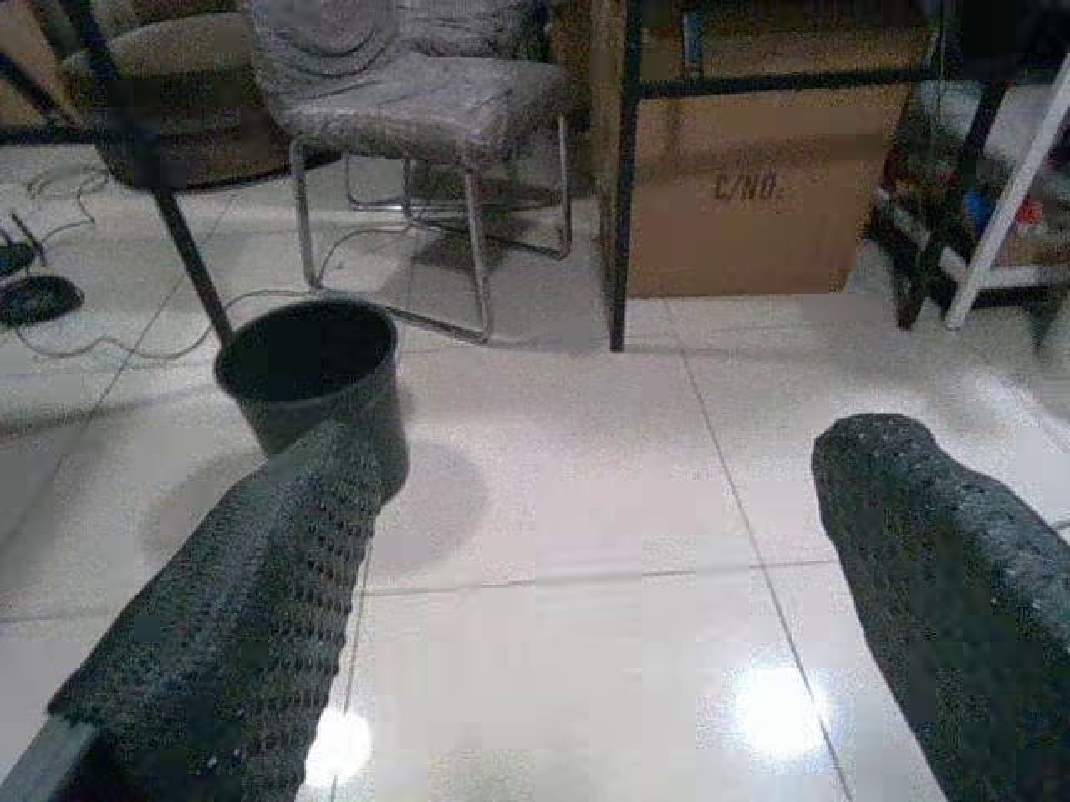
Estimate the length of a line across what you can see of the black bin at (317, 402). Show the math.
True size: about 19.9 cm
Opposite edges: (241, 409), (396, 396)
Size in pixels = sqrt((396 - 241)^2 + (409 - 396)^2) = 156 px
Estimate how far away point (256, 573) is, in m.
0.065
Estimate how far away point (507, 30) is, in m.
1.474
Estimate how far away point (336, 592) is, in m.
0.085
